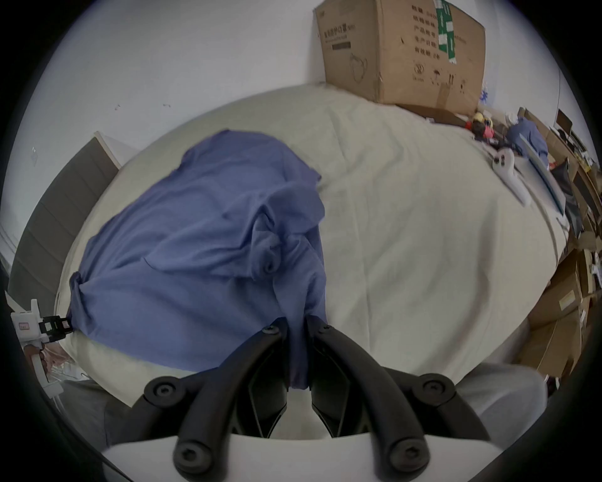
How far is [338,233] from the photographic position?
17.1cm

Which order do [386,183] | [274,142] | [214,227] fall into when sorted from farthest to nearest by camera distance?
1. [274,142]
2. [386,183]
3. [214,227]

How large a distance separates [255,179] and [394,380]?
0.797ft

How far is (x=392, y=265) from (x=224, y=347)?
6.31 inches

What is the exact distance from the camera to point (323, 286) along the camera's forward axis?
0.129m

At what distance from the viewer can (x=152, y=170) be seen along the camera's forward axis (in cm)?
39.1

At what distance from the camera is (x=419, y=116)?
1.106ft

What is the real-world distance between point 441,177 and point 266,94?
2.885ft

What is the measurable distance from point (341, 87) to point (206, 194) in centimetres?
79.1

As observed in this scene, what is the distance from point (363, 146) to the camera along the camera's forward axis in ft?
0.838

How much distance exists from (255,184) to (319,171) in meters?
0.089

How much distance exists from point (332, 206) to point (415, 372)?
17.8 centimetres

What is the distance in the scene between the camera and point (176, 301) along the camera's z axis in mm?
146

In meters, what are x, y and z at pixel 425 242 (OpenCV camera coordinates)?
(0.123, 0.001, 0.149)

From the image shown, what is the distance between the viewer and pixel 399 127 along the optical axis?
29.2 cm

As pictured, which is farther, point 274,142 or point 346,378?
point 274,142

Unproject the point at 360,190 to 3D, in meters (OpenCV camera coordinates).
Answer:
(0.070, -0.061, 0.200)

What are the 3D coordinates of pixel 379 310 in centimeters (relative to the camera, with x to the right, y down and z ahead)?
(6.1, 5.4, 12.5)

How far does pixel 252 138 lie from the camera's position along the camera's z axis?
0.294m

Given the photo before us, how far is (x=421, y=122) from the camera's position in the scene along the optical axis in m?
0.310

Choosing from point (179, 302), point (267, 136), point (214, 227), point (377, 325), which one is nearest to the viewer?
point (377, 325)

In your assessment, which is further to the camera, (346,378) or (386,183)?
(386,183)

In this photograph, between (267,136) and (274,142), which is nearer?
(274,142)
